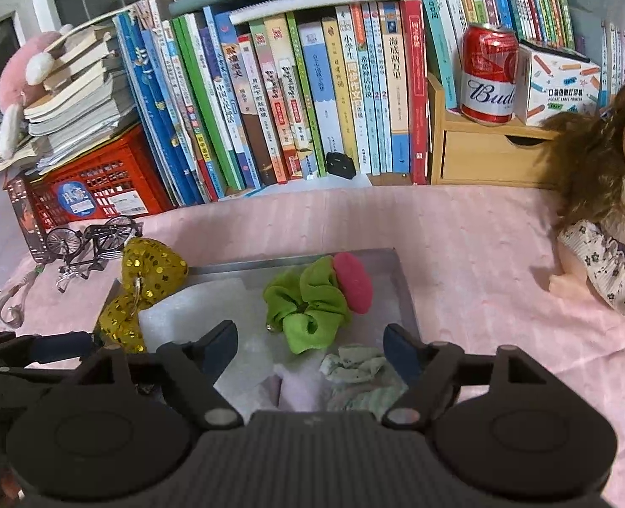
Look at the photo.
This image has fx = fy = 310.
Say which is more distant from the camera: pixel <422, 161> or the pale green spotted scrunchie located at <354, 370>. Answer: Pixel <422, 161>
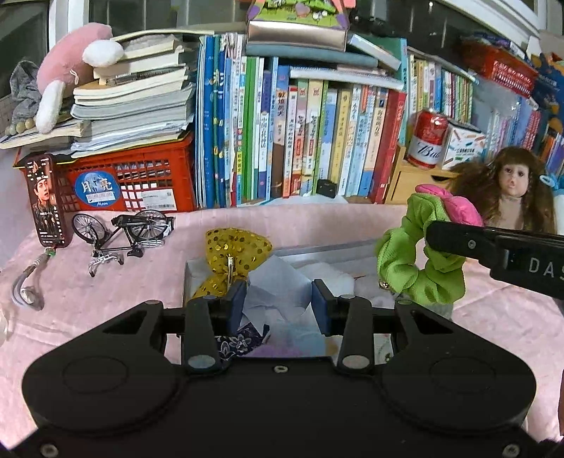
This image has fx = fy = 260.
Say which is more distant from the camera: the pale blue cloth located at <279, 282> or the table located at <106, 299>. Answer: The table
